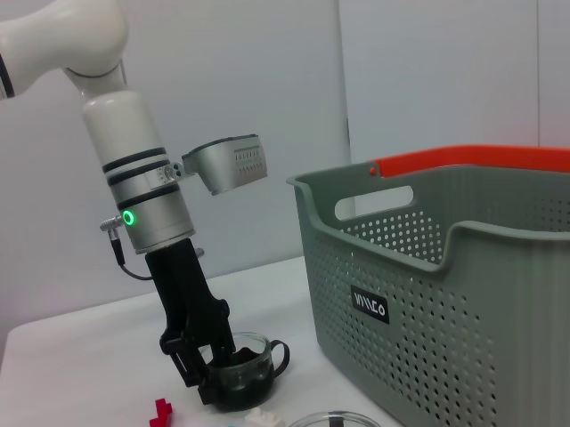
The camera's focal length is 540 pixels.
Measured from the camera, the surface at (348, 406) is 51.3 centimetres away.
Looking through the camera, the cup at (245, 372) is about 52.0 centimetres away.
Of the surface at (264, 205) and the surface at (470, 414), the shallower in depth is the surface at (470, 414).
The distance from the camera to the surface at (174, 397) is 56.6 centimetres.
